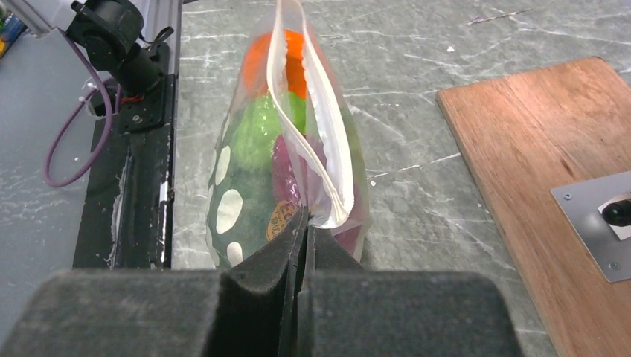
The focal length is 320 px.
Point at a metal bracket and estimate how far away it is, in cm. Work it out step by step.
Position in the image: (581, 196)
Edges: (590, 180), (614, 282)
Apparent span = sqrt((614 - 590)^2 + (282 - 180)^2) = 105 px
Real span ≈ 10.4 cm
Distance = focal length * real span / apparent span = 320 * 10.4 / 105 = 31.7 cm
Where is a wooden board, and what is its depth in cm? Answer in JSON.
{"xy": [539, 122], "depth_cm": 38.8}
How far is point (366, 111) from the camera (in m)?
0.451
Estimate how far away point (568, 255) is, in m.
0.310
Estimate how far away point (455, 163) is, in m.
0.391
